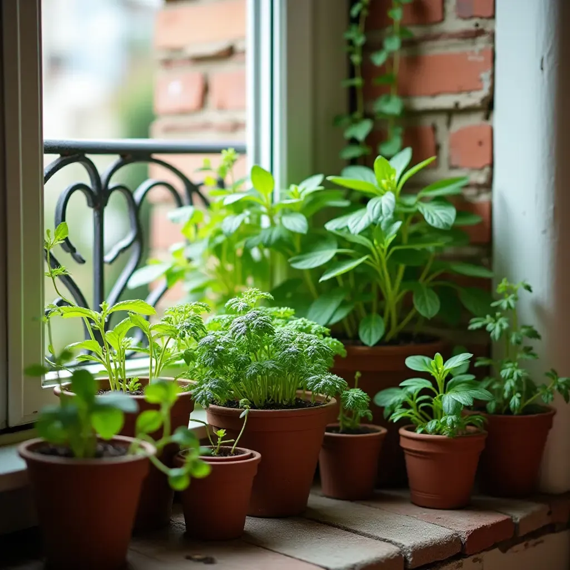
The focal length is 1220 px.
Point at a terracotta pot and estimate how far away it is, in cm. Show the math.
Position in the image: (155, 478)
Opposite edges: (147, 378), (156, 527)
Size in pixels = sqrt((156 - 147)^2 + (527 - 378)^2) = 149 px
Physical size ≈ 17.5 cm
Depth = focal length * physical size / size in pixels = 1220 * 17.5 / 149 = 143.3 cm
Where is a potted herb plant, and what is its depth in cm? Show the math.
Position in the image: (389, 276)
Opposite edges: (381, 478), (406, 148)
Size in pixels = sqrt((406 - 381)^2 + (478 - 148)^2) = 331 px
Physical size ≈ 44.3 cm
Depth = focal length * physical size / size in pixels = 1220 * 44.3 / 331 = 163.3 cm
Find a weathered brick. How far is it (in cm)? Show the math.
Position in the image: (456, 520)
Opposite edges: (359, 501), (510, 536)
Size in pixels = sqrt((510 - 359)^2 + (536 - 501)^2) = 155 px
Physical size ≈ 19.0 cm
Depth = focal length * physical size / size in pixels = 1220 * 19.0 / 155 = 149.5 cm
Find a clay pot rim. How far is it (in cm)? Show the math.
Position in the image: (137, 397)
Opposite edges: (53, 389), (195, 383)
Size in pixels = sqrt((195 - 53)^2 + (389 - 383)^2) = 142 px
Physical size ≈ 16.6 cm
Depth = focal length * physical size / size in pixels = 1220 * 16.6 / 142 = 142.6 cm
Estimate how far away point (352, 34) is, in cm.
174.8
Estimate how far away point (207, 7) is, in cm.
209.8
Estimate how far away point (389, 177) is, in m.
1.59
